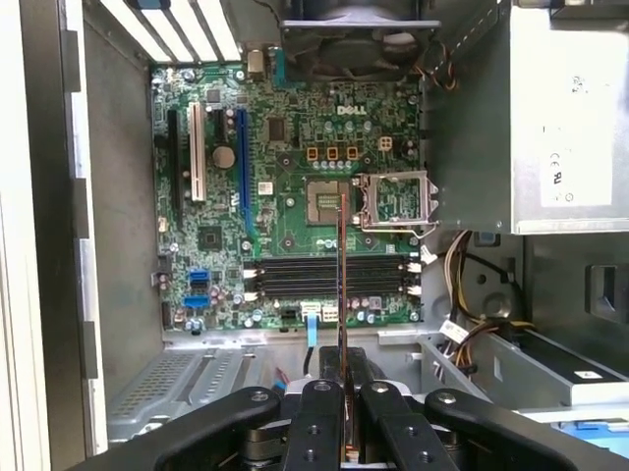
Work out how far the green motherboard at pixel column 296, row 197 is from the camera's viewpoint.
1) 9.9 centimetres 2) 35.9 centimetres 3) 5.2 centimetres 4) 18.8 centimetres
2) 35.9 centimetres
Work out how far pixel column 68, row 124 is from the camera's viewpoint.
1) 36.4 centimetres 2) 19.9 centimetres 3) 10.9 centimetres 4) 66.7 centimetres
2) 19.9 centimetres
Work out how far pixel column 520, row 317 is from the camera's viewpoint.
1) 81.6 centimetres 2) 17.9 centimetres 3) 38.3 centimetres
3) 38.3 centimetres
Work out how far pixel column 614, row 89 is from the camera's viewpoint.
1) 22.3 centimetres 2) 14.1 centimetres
1) 22.3 centimetres
